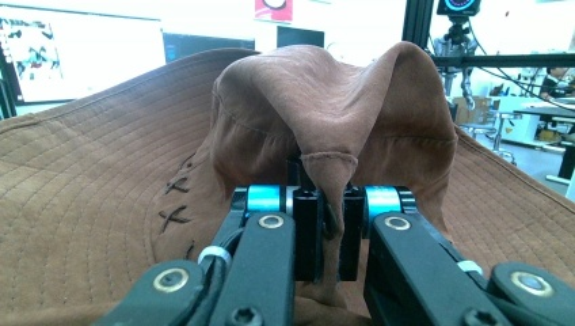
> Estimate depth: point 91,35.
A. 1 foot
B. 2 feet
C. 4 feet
C
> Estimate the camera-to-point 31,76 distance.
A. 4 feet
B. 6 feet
A
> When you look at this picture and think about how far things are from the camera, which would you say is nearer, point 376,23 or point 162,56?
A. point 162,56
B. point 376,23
A
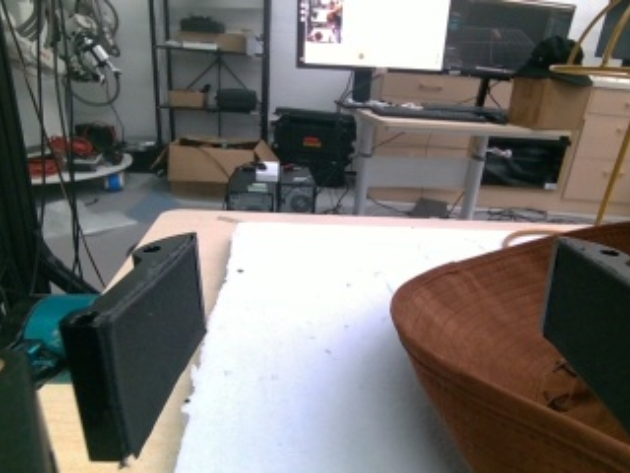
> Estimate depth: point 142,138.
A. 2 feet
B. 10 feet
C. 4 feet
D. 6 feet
B
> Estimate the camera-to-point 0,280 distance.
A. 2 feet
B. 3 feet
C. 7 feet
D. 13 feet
B
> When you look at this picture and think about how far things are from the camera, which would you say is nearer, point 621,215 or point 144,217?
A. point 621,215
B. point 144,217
B
